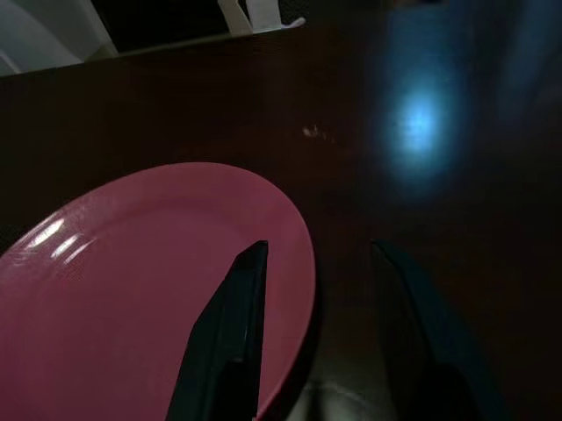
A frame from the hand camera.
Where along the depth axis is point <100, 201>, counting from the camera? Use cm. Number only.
26.7
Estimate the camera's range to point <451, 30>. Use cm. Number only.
38.8
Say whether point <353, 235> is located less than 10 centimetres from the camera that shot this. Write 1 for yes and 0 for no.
0
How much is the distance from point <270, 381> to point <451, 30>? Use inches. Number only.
16.0
